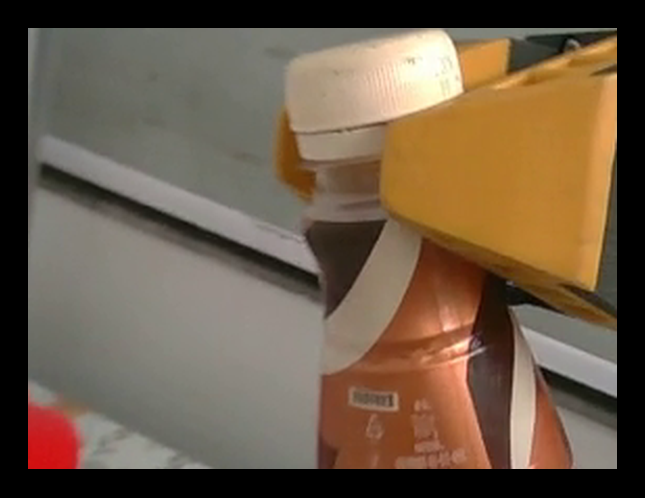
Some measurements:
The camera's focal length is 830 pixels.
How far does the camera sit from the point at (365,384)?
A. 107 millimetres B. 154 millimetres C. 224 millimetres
B.

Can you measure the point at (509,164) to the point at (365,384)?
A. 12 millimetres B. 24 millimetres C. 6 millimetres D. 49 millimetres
D.

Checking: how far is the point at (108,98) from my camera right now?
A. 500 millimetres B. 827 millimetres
B.

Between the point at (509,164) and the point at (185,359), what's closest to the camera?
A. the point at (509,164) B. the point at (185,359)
A.

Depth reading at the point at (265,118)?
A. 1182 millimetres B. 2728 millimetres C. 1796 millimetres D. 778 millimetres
D.

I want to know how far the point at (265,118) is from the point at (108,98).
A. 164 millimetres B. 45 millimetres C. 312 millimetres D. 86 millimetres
A.

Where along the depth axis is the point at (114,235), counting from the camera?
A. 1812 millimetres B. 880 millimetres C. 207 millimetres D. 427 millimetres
B.

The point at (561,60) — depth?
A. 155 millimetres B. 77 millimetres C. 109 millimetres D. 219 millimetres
A.

